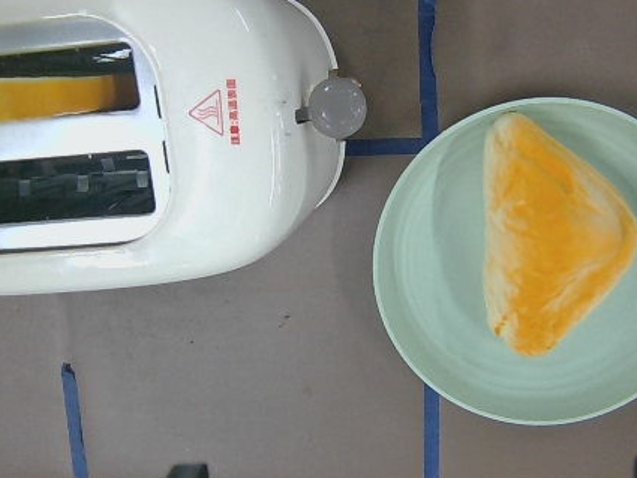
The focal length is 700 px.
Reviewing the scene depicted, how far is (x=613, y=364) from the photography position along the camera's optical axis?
0.422 m

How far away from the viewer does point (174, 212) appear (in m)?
0.281

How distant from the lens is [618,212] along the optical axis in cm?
37.4

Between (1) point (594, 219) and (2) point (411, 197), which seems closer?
(1) point (594, 219)

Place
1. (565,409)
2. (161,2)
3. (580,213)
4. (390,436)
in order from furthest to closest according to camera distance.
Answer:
(390,436) → (565,409) → (580,213) → (161,2)

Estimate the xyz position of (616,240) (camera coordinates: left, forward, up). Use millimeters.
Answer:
(-163, 372, -1)

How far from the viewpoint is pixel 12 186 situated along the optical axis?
13.14 inches

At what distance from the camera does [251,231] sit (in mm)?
281

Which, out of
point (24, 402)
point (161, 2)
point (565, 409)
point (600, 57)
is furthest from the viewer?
point (24, 402)

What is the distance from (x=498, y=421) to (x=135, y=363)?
0.244 m

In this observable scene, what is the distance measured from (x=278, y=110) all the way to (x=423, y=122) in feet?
0.551

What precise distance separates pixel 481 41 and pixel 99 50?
0.222 meters

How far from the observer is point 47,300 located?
0.479 meters

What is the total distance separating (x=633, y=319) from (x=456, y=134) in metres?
0.159

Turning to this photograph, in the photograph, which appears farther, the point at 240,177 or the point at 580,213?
the point at 580,213

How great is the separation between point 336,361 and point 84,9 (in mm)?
273

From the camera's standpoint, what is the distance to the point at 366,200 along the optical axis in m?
0.431

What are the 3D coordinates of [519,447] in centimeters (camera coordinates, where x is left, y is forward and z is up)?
(-13.2, 45.4, -13.7)

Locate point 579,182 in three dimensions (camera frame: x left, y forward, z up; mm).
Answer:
(-142, 371, 31)

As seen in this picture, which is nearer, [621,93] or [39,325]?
[621,93]

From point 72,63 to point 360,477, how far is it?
0.326 metres

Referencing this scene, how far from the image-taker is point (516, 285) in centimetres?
38.4

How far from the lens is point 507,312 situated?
0.395m
